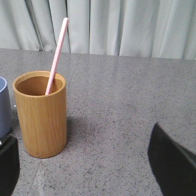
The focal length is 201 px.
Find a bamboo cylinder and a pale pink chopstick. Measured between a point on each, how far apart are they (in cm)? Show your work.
Bamboo cylinder: at (41, 116), depth ≈ 30.1 cm
Pale pink chopstick: at (56, 57), depth ≈ 32.5 cm
Offset across the image ≈ 9.5 cm
Depth offset = 32.5 - 30.1 = 2.4 cm
Distance = √(offset across the image² + depth offset²) = √(9.5² + 2.4²) = 9.8 cm
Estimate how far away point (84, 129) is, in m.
0.412
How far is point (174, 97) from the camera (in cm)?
50.7
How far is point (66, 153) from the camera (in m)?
0.361
